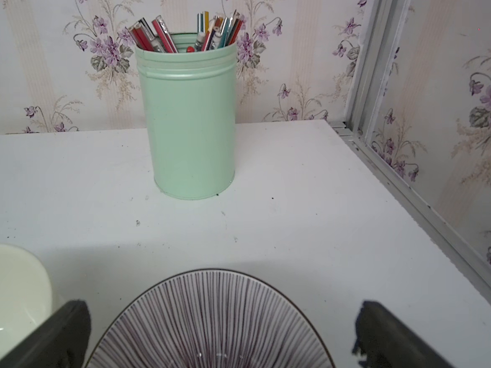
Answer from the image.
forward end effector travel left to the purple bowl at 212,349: 4 centimeters
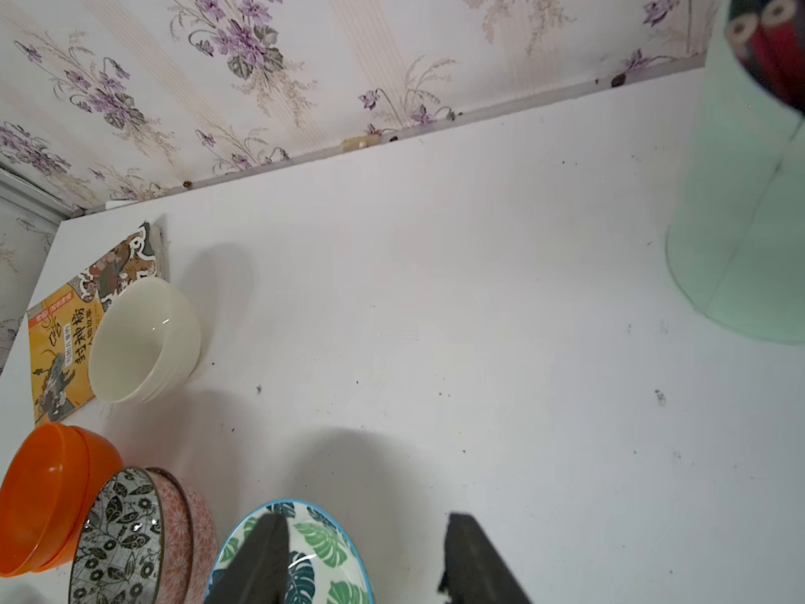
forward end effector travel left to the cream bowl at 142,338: 31 centimeters
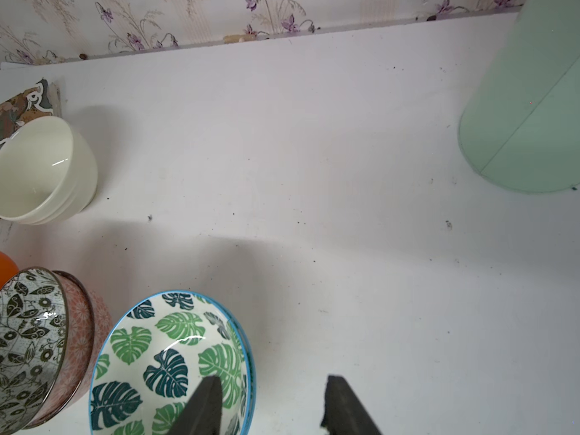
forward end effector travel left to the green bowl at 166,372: 10 centimeters
